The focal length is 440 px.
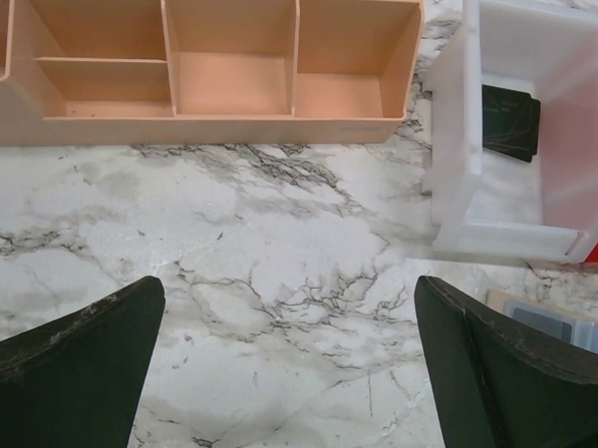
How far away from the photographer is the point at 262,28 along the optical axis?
0.30 m

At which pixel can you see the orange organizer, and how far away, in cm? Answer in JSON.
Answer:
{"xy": [175, 76], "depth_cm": 29.3}

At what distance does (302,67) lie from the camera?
1.141 ft

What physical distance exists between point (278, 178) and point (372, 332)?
135 mm

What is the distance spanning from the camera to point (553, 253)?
1.041ft

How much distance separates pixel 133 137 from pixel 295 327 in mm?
178

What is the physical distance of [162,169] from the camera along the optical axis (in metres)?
0.32

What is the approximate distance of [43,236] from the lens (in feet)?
0.99

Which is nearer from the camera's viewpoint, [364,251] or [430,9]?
[364,251]

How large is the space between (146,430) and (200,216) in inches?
5.82

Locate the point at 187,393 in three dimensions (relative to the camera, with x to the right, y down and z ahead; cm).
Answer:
(-7.5, 11.4, 29.3)

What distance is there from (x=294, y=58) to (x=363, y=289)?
0.557 feet

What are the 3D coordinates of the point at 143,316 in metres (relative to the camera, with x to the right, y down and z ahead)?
(-0.046, 0.028, 0.131)

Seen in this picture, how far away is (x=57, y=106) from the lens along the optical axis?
0.975ft

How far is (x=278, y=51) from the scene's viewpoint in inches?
12.65

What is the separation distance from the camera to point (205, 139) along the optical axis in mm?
325

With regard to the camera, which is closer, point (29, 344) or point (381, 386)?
point (29, 344)
